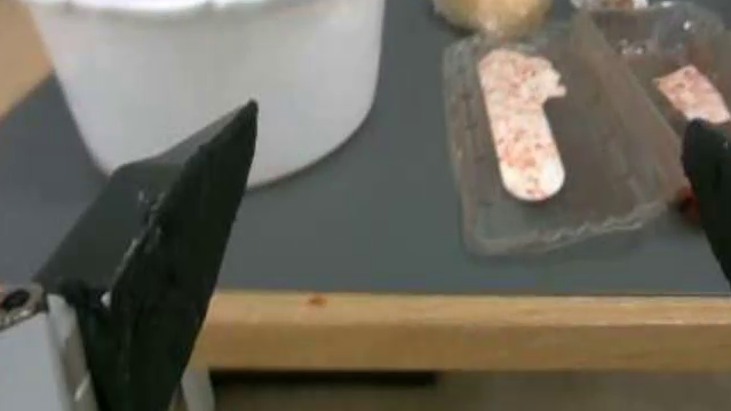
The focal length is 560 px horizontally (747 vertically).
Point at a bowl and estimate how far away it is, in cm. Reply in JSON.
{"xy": [208, 15], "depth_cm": 25.0}
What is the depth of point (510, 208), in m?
0.299
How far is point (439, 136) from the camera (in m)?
0.353
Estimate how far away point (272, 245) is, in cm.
28.0
